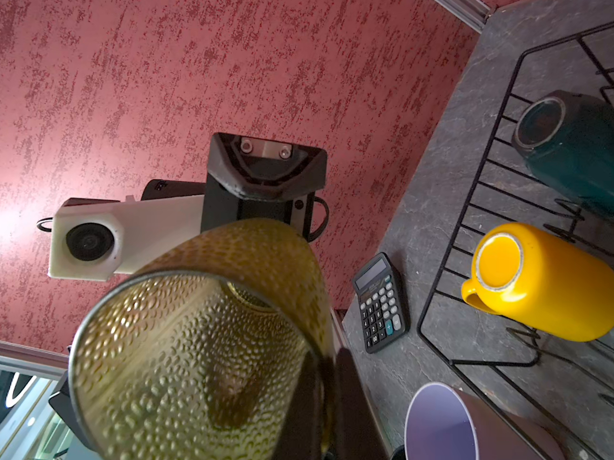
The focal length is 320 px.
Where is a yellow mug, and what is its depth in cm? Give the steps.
Location: (536, 280)
Endpoints: (531, 327), (561, 239)
Apparent size = √((561 - 531)² + (327 - 239)²) = 93 px
Physical size ≈ 7.5 cm
Distance = focal length × physical size / apparent size = 320 × 7.5 / 93 = 25.8 cm
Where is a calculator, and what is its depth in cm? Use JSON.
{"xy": [377, 280], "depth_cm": 63.3}
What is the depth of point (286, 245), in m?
0.11
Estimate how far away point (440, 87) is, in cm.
74.8
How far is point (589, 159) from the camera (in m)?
0.27
